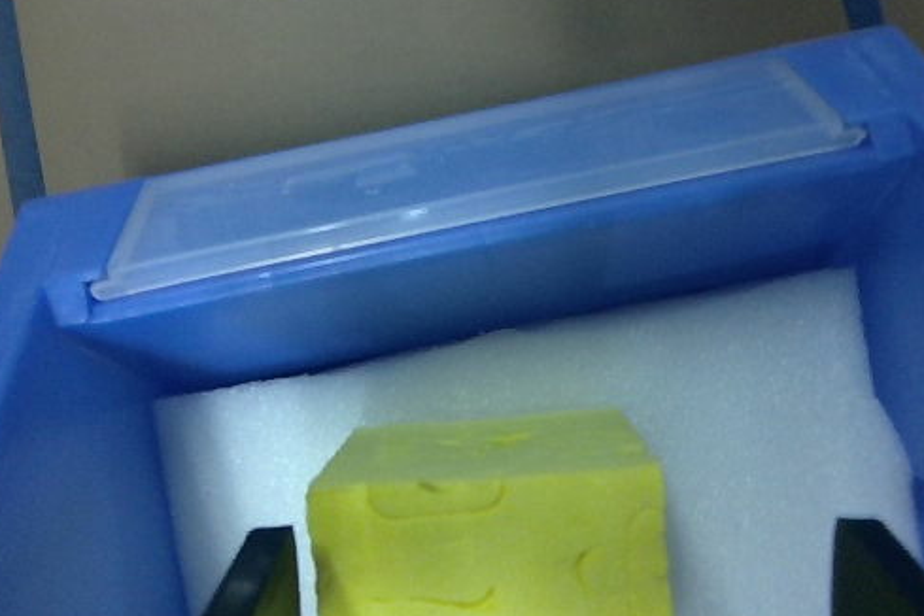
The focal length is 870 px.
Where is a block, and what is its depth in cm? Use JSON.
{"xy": [492, 550], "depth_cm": 14.5}
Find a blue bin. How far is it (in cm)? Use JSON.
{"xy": [29, 545], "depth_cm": 15.2}
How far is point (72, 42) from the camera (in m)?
0.250
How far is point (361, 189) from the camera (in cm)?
18.5
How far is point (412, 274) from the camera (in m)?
0.181
